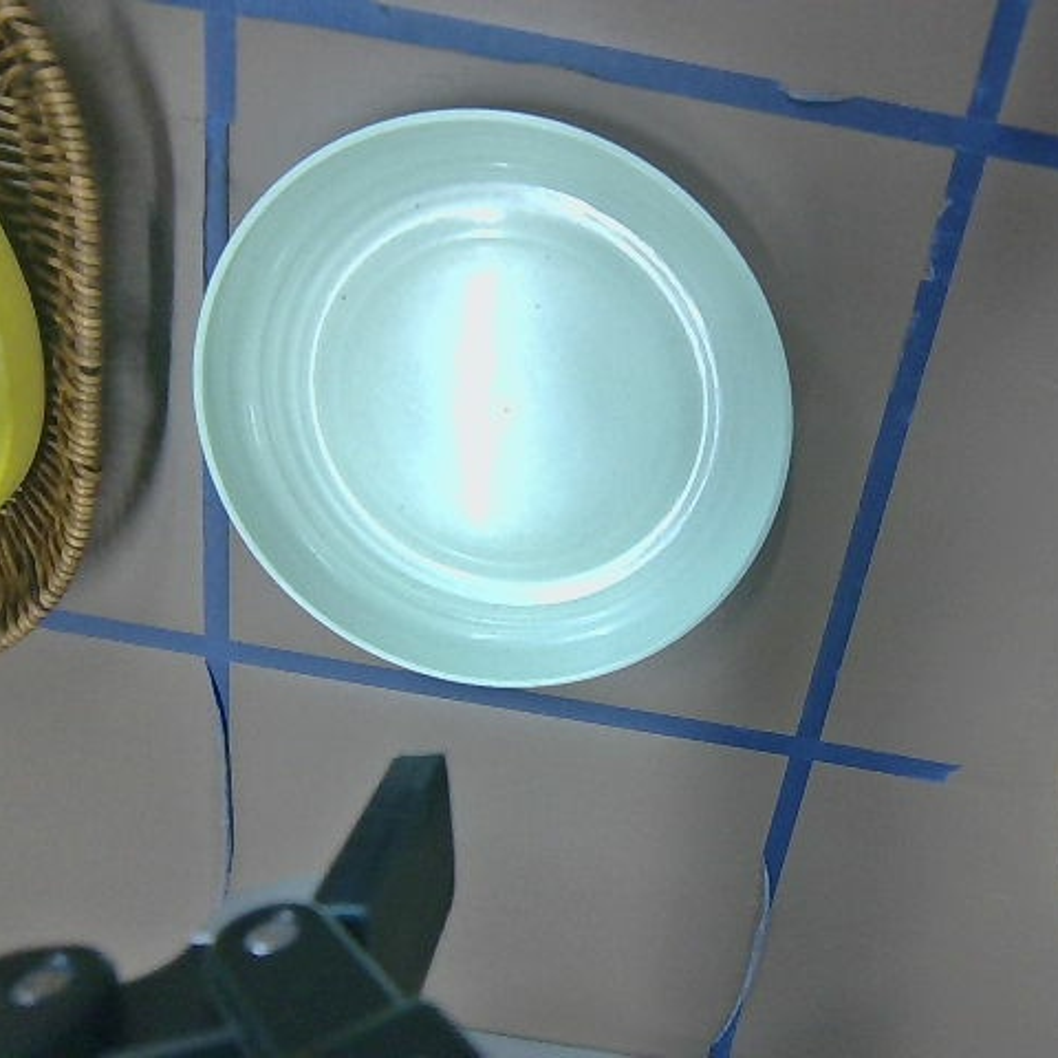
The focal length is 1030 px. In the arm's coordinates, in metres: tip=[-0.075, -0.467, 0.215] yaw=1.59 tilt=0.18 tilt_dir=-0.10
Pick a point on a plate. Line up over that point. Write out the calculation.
Plate: at (497, 406)
Where the gripper would land: (740, 413)
Error right in the image ≈ -0.085 m
Error up in the image ≈ 0.001 m
Image right, in the arm's axes = (cos(yaw), sin(yaw)) = (cos(1.59), sin(1.59)) = (-0.019, 1.000)
Image up, in the arm's axes = (-sin(yaw), cos(yaw)) = (-1.000, -0.019)
Move = error right × image right + error up × image up = -0.085 × (-0.019, 1.000) + 0.001 × (-1.000, -0.019) = (0.001, -0.085) m
New position = tip + move = (-0.075, -0.467) + (0.001, -0.085) = (-0.074, -0.552) m
Distance to move = √(0.001² + (-0.085)²) = 0.085 m
Lined up to begin with (within 0.02 m)? 0.085 ≥ 0.02, so no
